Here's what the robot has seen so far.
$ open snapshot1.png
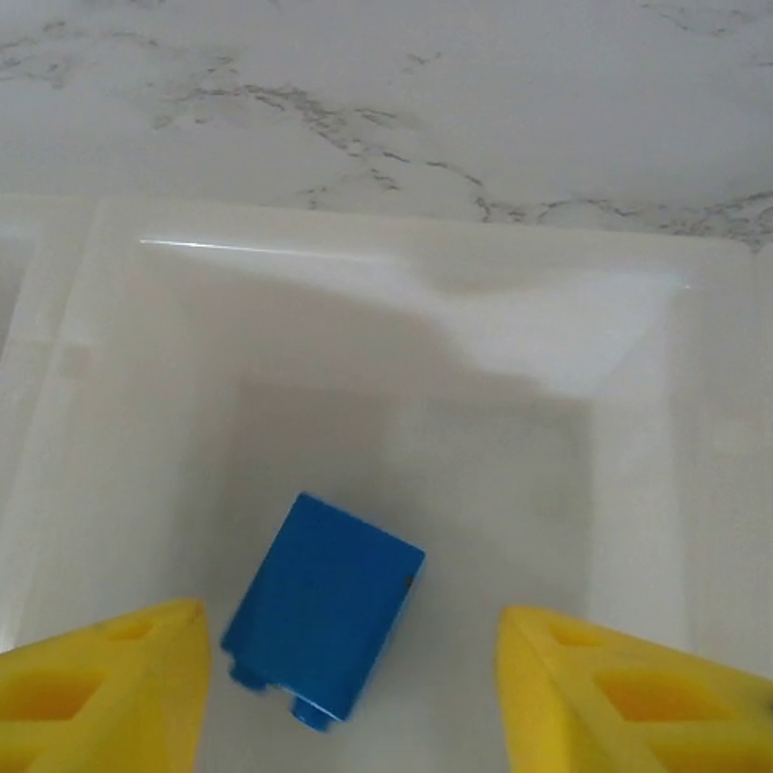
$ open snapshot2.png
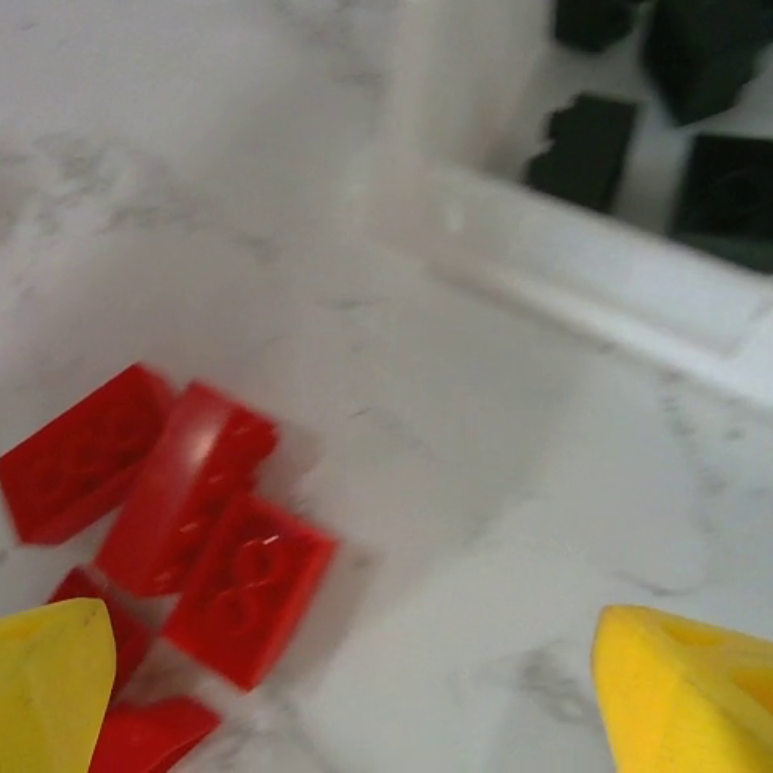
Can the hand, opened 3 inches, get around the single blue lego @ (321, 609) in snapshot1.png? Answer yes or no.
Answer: Yes
